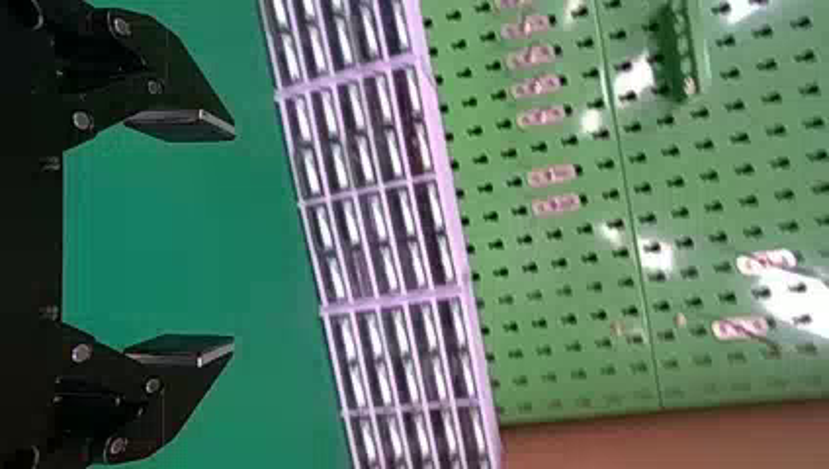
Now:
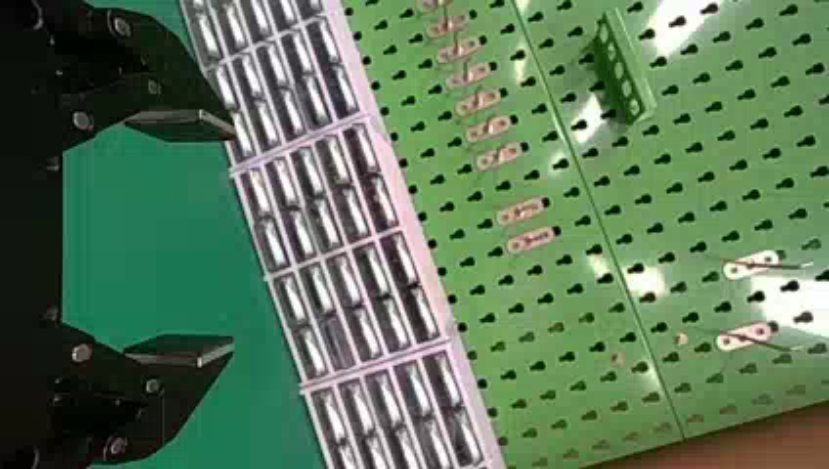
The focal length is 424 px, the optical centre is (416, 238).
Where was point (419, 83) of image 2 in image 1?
[473, 27]
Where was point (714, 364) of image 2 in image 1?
[706, 348]
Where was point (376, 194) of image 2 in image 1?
[416, 139]
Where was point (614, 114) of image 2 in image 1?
[667, 90]
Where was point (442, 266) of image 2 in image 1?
[466, 217]
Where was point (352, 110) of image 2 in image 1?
[404, 49]
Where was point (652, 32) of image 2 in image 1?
[728, 7]
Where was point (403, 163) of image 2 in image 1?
[444, 108]
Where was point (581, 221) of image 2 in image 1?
[609, 194]
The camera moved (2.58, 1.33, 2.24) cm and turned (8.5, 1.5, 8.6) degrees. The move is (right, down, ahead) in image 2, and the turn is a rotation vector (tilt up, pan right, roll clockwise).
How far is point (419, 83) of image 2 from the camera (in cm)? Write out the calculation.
Match in image 1: (473, 27)
Lens distortion: small
Corrected for the turn = (473, 27) rotated by (-8.5, -1.5, -8.6) degrees = (433, 96)
Disparity in x = 433 - 419 = 14 px
Pixels from centre = 433 - 416 = 17 px
Depth = (focal length * move right - pixels from centre * move ahead) / disparity = (424 * 2.58 - 17 * 2.24) / 14 = (1093.92 - 38.08) / 14 = 1055.84 / 14 = 75.4 cm
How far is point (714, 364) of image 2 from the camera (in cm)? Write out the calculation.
Match in image 1: (706, 348)
Lens distortion: small
Corrected for the turn = (706, 348) rotated by (-8.5, -1.5, -8.6) degrees = (720, 369)
Disparity in x = 720 - 714 = 6 px, too small to triangulate
Estimated depth ~ 64.7 cm
